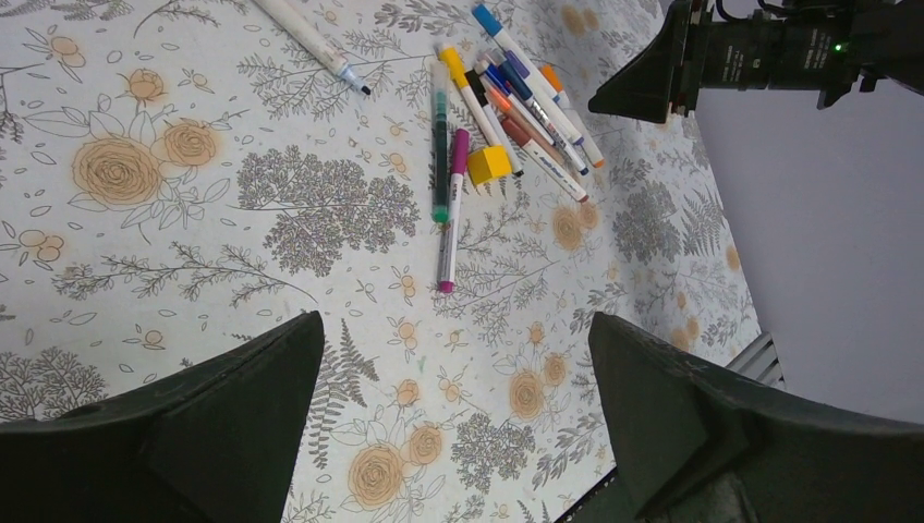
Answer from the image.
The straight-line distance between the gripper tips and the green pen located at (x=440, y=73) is 317 millimetres.
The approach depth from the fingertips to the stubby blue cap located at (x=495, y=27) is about 387 millimetres.
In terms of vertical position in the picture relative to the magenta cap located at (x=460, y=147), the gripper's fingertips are further down.
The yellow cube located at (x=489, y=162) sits 265 millimetres from the gripper's fingertips.
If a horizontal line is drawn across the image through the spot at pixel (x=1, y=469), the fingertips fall above it.
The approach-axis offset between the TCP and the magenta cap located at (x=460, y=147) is 249 millimetres.
